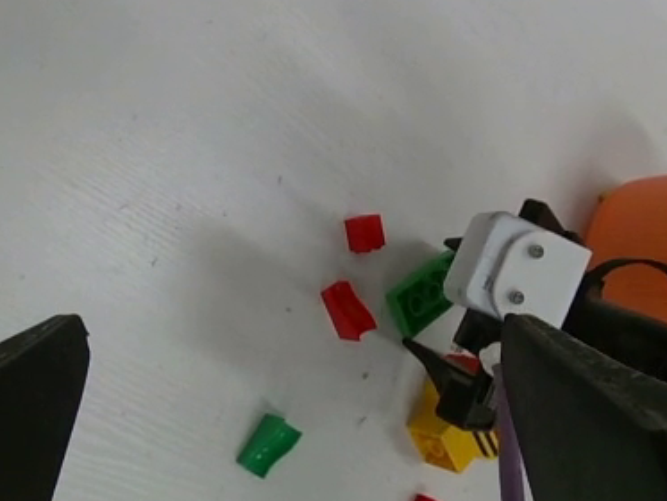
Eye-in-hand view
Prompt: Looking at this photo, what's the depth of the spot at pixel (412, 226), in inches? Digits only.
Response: 18.0

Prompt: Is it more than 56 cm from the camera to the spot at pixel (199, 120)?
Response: No

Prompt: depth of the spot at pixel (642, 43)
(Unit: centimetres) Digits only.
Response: 62.6

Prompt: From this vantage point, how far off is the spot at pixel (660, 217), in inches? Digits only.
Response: 19.7

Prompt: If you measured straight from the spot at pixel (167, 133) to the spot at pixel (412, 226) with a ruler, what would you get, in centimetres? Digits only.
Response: 17.5

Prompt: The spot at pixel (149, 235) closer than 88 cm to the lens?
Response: Yes

